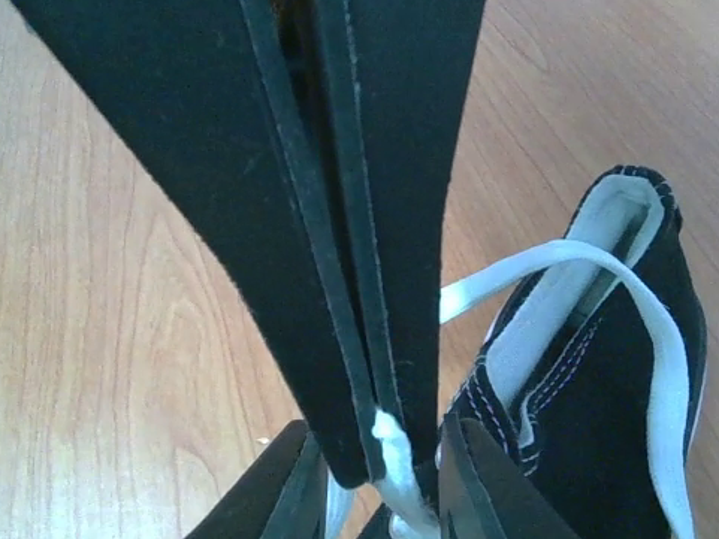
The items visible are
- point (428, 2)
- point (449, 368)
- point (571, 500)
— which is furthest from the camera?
point (449, 368)

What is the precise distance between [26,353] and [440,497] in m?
0.205

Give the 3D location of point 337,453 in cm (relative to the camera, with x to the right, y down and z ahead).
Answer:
(-0.3, 2.1, 6.9)

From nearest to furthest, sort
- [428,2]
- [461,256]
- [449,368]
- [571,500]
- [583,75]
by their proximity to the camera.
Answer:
[428,2] → [571,500] → [449,368] → [461,256] → [583,75]

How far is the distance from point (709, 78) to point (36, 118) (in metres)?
0.343

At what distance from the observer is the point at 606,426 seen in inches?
6.11

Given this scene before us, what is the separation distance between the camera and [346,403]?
0.066 meters

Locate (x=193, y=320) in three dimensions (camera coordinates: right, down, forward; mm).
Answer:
(-64, 20, 230)

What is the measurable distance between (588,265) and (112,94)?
14.6cm

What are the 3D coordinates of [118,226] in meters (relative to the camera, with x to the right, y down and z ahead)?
(-0.107, -0.019, 0.262)

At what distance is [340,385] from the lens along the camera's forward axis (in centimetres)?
6.5

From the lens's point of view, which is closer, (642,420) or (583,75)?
(642,420)

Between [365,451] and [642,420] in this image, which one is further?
[642,420]

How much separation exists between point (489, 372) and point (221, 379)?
10.6 centimetres

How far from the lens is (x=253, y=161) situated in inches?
1.98

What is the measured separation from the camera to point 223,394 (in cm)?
21.1

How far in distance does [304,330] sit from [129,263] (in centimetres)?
21.1

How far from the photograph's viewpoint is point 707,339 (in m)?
0.200

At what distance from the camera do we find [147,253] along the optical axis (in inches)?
9.91

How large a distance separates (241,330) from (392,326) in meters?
0.169

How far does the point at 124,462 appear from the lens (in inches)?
7.94

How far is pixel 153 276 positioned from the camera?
0.801ft
